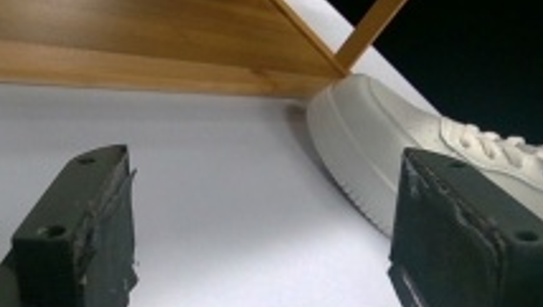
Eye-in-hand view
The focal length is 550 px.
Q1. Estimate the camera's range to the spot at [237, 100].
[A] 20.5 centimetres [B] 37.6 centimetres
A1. B

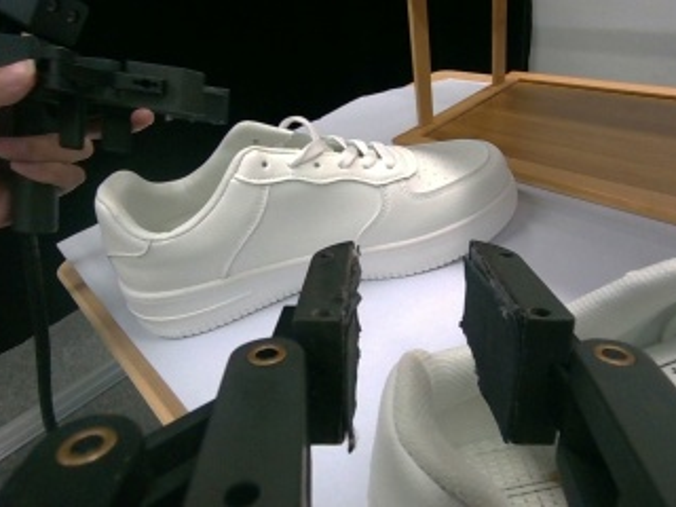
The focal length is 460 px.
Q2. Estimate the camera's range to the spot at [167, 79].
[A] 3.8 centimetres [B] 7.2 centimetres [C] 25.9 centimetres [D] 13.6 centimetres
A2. C

